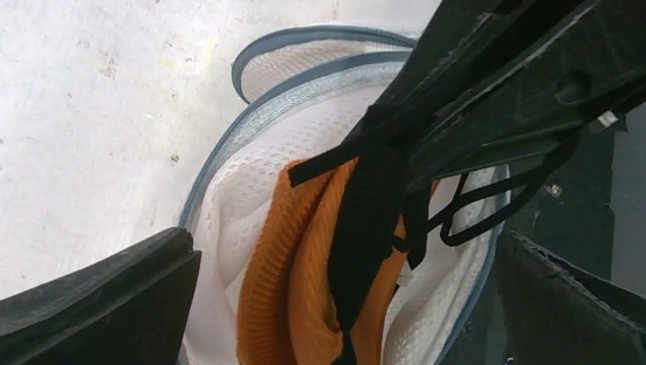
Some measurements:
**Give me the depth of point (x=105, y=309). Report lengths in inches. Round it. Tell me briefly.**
Close to 4in.

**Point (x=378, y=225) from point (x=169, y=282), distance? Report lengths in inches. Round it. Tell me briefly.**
I'd say 2in.

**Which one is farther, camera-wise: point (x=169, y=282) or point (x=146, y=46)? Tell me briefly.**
Point (x=146, y=46), I'd say.

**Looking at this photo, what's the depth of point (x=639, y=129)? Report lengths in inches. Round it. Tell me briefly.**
Point (x=639, y=129) sits about 16in away.

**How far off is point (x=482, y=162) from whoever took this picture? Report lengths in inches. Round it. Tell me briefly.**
Close to 6in.

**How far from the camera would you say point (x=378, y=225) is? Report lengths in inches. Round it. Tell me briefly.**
That's 6in.

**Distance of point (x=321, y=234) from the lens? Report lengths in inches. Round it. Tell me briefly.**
Its depth is about 6in.

